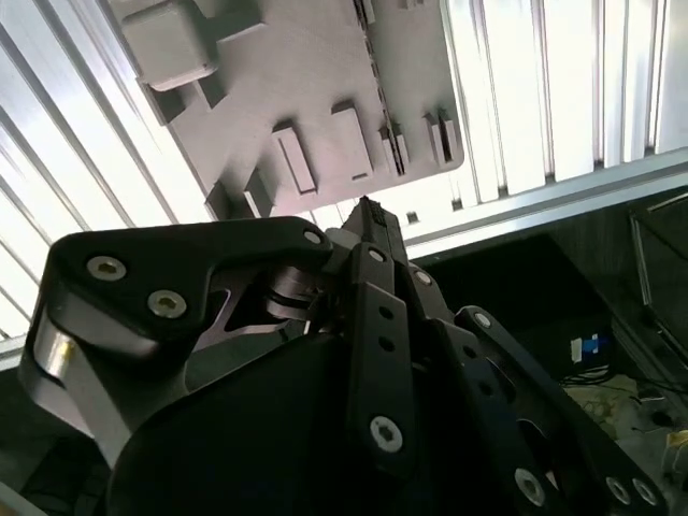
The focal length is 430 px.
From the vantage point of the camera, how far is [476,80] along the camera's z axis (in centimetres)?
31.2

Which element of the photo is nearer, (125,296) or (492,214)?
(125,296)

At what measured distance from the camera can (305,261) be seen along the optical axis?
111 mm

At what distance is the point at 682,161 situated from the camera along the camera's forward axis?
1.141ft

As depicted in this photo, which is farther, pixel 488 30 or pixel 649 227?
pixel 649 227

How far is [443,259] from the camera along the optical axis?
1.364m

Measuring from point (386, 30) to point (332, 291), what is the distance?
0.783 ft

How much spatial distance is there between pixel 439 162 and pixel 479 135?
4.8 cm

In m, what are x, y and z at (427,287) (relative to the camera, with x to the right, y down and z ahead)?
(0.025, 0.010, 0.127)

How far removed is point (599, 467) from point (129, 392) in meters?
0.090

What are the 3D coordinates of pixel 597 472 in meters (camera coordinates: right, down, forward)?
(0.050, 0.043, 0.082)

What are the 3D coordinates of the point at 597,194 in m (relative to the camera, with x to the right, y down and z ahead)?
(0.220, -0.052, 0.365)

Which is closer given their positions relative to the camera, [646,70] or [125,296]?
[125,296]

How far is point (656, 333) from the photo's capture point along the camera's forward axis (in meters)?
1.326

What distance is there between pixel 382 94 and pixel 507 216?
0.160 m

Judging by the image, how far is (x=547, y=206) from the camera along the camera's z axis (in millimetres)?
371

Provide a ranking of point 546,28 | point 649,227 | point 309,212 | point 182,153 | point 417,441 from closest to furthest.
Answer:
point 417,441 → point 546,28 → point 182,153 → point 309,212 → point 649,227

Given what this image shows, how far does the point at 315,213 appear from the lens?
0.373 m

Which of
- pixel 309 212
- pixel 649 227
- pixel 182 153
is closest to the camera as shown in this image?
pixel 182 153

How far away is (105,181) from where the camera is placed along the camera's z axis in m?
0.353

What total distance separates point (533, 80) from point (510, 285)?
96.4cm

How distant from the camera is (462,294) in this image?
4.050 feet

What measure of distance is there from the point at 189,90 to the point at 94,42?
0.072 m
